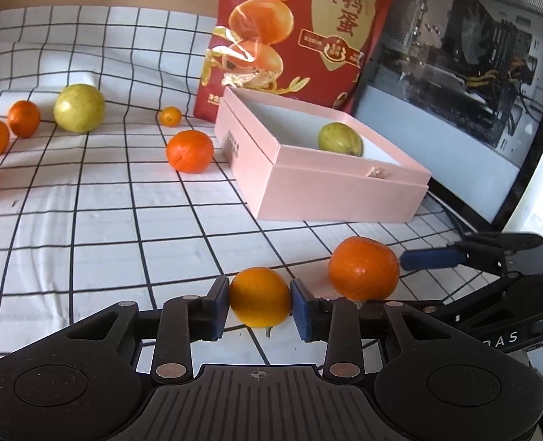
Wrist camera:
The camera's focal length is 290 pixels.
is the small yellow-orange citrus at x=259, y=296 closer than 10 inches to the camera Yep.
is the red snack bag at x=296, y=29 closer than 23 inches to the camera Yep.
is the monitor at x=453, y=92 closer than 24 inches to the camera Yep.
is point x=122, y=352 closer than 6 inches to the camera Yep.
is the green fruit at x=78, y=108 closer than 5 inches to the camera Nope.
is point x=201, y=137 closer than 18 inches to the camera Yep.
